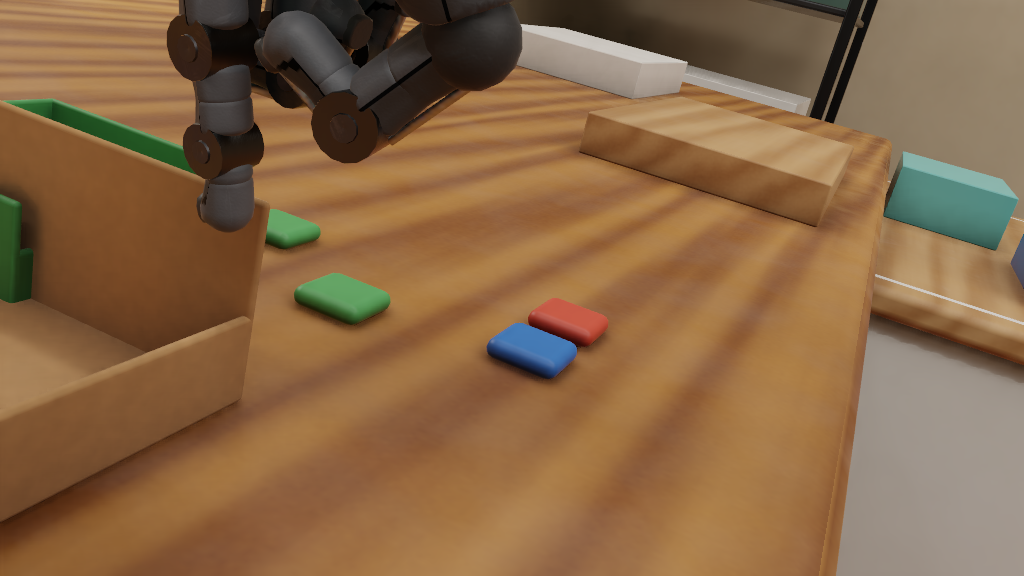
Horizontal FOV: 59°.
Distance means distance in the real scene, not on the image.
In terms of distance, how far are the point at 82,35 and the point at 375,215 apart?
41.1cm

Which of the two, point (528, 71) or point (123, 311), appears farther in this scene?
point (528, 71)

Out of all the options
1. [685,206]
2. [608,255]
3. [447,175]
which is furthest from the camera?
[685,206]

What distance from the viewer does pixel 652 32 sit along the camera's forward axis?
258.5 cm

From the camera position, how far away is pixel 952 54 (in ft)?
7.56

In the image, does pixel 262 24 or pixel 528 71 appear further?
pixel 528 71

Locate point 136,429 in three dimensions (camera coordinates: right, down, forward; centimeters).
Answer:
(-9.1, 3.4, 21.8)

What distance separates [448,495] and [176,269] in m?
0.10

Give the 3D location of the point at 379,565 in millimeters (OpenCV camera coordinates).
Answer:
(-30, 63, 204)

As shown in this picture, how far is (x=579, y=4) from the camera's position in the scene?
2649 millimetres

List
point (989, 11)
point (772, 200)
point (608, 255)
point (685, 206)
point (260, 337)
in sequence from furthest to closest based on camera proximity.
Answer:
point (989, 11) → point (772, 200) → point (685, 206) → point (608, 255) → point (260, 337)

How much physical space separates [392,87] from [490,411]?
0.14 meters

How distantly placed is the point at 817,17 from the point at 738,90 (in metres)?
0.60

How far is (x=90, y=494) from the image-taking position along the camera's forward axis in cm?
20.4

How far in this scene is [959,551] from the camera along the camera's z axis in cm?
86.5

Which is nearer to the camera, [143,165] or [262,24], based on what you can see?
[262,24]

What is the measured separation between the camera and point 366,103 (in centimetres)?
16.9

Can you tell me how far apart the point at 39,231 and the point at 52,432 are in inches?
3.96

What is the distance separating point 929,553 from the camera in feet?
2.87

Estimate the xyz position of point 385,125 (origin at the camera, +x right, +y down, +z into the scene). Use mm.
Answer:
(-24, -31, 173)

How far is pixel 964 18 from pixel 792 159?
73.43 inches

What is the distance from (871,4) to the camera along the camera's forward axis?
85.75 inches

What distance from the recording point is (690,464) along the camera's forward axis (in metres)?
0.28
